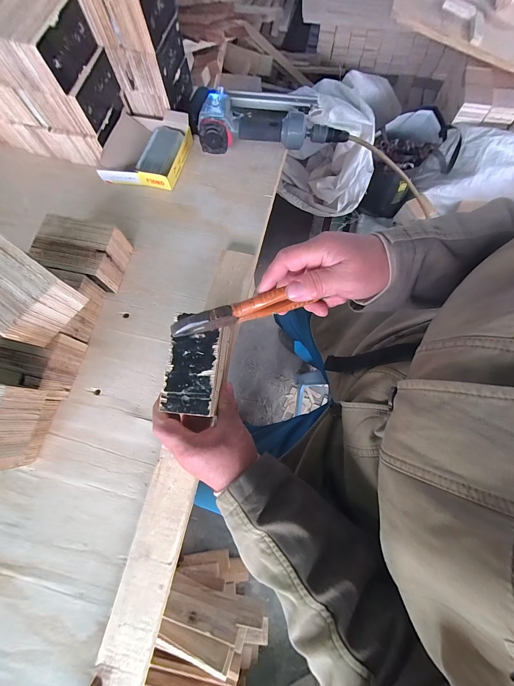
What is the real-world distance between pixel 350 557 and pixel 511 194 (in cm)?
129.2

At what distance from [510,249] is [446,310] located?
58 mm

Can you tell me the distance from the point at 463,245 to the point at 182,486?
0.436 m

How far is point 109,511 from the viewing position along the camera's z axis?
36.9cm

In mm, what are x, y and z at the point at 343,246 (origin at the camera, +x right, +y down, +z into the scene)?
(82, -92, 249)

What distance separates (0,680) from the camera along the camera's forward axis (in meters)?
0.331

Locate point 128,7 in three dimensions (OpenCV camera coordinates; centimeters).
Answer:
(-18.7, -48.5, 38.2)

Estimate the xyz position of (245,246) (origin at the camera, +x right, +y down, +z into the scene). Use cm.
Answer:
(-2.0, -17.4, 47.4)

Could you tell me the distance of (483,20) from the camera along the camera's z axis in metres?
0.780

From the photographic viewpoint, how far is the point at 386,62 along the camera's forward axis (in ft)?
4.281

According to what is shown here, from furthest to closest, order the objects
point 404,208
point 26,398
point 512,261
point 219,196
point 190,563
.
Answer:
1. point 404,208
2. point 190,563
3. point 219,196
4. point 26,398
5. point 512,261

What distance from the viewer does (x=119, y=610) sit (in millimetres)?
331

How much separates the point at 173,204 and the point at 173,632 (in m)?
1.090

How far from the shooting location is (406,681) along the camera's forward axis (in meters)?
0.200

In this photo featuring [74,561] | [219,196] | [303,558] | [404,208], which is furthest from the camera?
[404,208]

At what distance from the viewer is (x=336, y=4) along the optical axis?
3.657 ft

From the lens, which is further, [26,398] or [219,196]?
[219,196]

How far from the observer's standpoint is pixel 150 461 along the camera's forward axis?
38.4 cm

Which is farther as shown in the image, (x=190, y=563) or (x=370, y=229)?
(x=370, y=229)

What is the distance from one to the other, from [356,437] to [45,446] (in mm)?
448

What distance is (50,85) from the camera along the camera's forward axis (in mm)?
396

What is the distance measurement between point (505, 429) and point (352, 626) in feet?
0.728

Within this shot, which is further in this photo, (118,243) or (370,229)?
(370,229)
